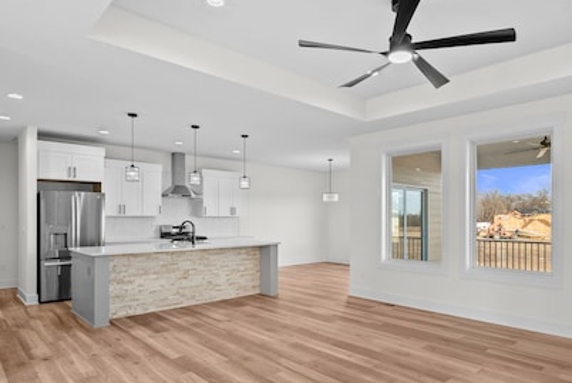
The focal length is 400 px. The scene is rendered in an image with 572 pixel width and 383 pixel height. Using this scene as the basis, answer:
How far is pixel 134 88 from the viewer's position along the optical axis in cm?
438

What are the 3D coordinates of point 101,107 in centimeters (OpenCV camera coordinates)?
(-225, -101, 520)

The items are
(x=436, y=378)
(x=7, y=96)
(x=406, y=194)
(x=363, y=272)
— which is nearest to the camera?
(x=436, y=378)

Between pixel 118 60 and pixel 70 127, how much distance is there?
3.30 m

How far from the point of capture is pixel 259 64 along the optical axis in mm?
4218

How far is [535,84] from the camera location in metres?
3.79

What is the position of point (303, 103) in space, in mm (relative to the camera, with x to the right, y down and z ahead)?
(227, -997, 4642)

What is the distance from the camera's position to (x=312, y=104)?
4735 mm

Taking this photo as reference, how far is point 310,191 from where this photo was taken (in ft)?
36.8

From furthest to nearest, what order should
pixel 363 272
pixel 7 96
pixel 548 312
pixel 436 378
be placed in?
pixel 363 272
pixel 7 96
pixel 548 312
pixel 436 378

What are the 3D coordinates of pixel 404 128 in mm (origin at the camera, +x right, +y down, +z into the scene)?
(1735, -885, 5658)

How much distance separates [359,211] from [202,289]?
268cm

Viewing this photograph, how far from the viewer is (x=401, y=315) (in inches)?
194

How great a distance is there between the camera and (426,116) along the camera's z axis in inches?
197

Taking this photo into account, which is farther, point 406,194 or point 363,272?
point 406,194

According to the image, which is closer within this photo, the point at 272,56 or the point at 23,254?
the point at 272,56

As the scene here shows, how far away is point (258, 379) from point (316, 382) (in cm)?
46

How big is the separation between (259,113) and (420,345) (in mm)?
3317

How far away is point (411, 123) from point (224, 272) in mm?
3532

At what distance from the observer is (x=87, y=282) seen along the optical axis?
4964mm

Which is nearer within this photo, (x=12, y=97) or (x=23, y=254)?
(x=12, y=97)

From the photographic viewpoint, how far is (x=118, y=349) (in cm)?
383

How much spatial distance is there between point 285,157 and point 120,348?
226 inches
